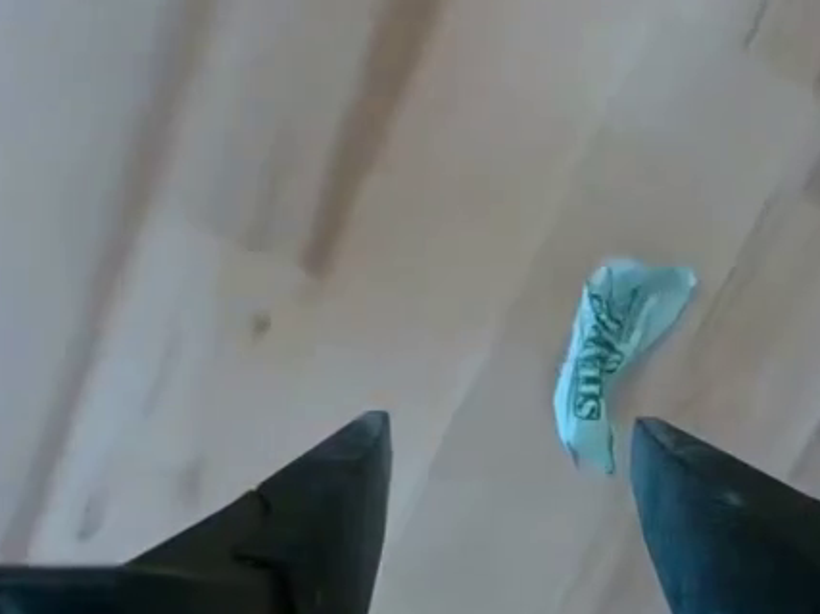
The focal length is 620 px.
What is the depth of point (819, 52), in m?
0.146
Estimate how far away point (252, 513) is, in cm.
7.1
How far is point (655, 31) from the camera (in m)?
0.143
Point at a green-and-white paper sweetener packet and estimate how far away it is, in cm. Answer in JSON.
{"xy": [636, 296], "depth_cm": 15.7}
